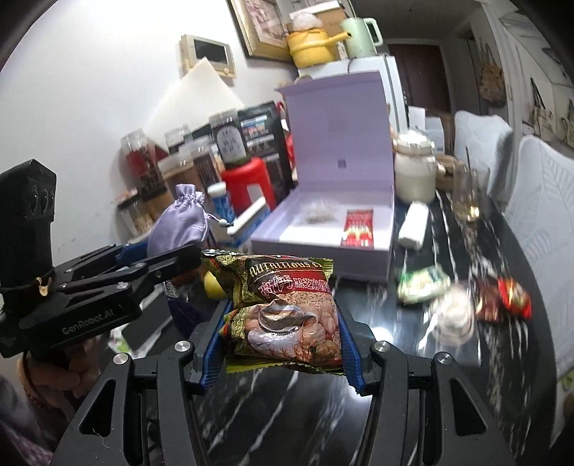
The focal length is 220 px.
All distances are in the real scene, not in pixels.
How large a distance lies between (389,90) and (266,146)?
793 mm

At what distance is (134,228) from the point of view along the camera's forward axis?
38.1cm

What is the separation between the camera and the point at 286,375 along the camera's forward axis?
21.4cm

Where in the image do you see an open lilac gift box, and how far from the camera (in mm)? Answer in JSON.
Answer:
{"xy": [330, 229], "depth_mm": 417}

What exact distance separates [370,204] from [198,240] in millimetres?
397

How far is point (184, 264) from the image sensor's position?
146 millimetres

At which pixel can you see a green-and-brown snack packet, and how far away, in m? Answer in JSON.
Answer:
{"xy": [283, 308], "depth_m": 0.093}

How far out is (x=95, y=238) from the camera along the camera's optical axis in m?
0.327

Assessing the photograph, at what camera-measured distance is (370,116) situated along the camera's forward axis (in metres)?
0.359

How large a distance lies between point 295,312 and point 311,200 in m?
0.442

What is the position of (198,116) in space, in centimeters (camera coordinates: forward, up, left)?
(49.7, 34.9, 23.0)

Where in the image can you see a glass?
[470,194]

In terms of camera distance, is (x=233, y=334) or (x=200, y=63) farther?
(x=200, y=63)

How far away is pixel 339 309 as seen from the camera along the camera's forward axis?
10.3cm

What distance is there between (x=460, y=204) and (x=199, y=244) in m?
0.462

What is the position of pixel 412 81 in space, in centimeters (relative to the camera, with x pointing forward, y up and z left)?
(234.4, 262.0, -208.0)

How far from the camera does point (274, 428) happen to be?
0.533 feet

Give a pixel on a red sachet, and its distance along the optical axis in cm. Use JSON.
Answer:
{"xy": [359, 231], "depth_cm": 37.5}

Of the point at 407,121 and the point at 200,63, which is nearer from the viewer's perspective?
the point at 200,63

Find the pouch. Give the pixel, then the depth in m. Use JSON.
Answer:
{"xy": [181, 222], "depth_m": 0.152}

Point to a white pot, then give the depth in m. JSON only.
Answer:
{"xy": [414, 169], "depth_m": 0.361}

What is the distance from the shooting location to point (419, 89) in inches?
93.49

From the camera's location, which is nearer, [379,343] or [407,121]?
[379,343]
